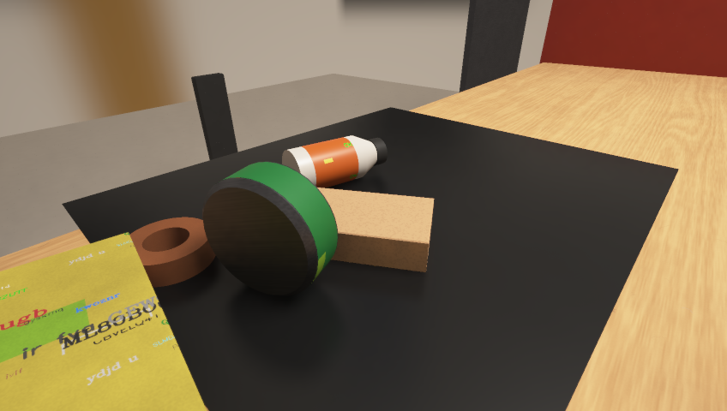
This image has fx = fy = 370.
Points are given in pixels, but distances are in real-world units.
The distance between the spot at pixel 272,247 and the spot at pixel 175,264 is 8.3 cm.
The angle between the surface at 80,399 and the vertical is 90°.
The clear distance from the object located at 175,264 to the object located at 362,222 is 5.2 cm.
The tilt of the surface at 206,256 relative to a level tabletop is 90°.
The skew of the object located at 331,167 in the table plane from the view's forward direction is 56°.
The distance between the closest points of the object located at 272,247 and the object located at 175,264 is 2.0 cm.
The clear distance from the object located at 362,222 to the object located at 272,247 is 1.0 cm.
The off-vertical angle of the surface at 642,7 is 0°.
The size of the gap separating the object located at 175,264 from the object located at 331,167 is 9.4 cm.
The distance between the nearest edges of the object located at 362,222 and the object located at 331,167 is 2.0 cm.
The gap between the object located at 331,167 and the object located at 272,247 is 8.9 cm.
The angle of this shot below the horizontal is 29°.
